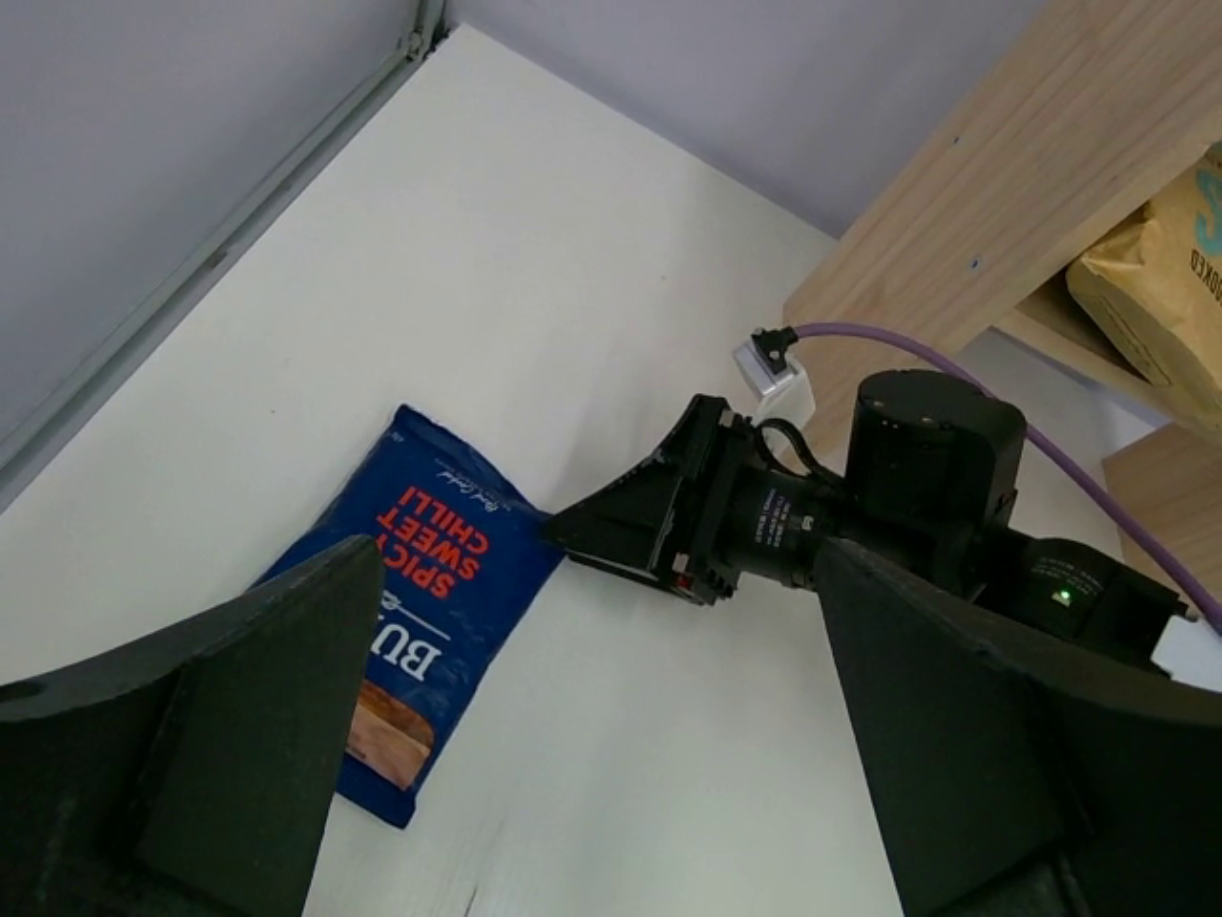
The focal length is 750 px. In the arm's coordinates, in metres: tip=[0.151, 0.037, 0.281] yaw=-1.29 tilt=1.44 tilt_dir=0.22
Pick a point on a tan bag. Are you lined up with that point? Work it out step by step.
Tan bag: at (1148, 281)
Where the gripper would land if lowered vertically: (404, 771)
Offset right in the picture ≈ 0.283 m
Offset up in the picture ≈ 0.201 m
Picture right, in the arm's axes = (cos(yaw), sin(yaw)) = (cos(-1.29), sin(-1.29)) = (0.277, -0.961)
Picture up, in the arm's axes = (-sin(yaw), cos(yaw)) = (0.961, 0.277)
Move = offset right * picture right + offset up * picture up = 0.283 * (0.277, -0.961) + 0.201 * (0.961, 0.277) = (0.272, -0.216) m
Goal = tip + move = (0.151, 0.037) + (0.272, -0.216) = (0.423, -0.179) m
Length of the move = sqrt(0.272^2 + (-0.216)^2) = 0.347 m
Lined up (within 0.02 m)? 0.347 >= 0.02, so no
